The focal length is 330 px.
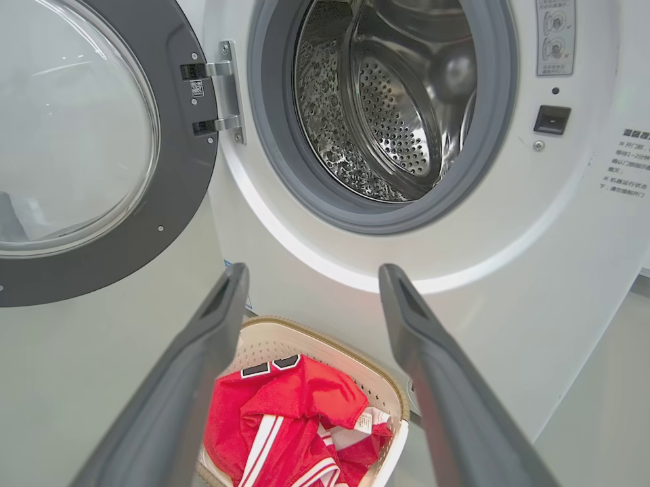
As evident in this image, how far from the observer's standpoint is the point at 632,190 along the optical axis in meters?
0.248

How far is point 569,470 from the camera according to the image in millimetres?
443

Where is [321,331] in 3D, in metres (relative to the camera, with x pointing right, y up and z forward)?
(-0.007, -0.144, 0.533)

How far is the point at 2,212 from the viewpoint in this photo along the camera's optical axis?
0.985ft

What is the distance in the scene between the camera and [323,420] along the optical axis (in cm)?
43.8

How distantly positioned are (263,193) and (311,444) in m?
0.367

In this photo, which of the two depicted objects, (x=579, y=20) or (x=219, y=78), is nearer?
(x=579, y=20)

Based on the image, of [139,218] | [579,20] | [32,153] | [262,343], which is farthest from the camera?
[262,343]

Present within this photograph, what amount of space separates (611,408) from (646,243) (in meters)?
0.439

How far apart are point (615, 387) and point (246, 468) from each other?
2.026 feet

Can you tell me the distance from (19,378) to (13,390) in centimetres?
2.7

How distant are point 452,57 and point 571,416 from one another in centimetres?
63.5

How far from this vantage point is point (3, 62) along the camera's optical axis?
0.903 ft

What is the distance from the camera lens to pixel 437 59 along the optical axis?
647 mm

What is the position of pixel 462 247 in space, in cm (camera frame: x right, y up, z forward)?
(14.3, -0.5, 35.9)

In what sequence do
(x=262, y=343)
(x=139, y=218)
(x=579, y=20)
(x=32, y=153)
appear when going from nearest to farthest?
1. (x=579, y=20)
2. (x=32, y=153)
3. (x=139, y=218)
4. (x=262, y=343)

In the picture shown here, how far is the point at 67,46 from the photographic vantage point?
0.296 metres

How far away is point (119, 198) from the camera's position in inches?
15.14

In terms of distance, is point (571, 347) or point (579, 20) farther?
point (571, 347)

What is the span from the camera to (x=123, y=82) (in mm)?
337

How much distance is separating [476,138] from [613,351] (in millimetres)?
597

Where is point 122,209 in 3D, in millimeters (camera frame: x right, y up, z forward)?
(-253, 43, 396)

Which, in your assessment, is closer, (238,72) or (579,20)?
(579,20)
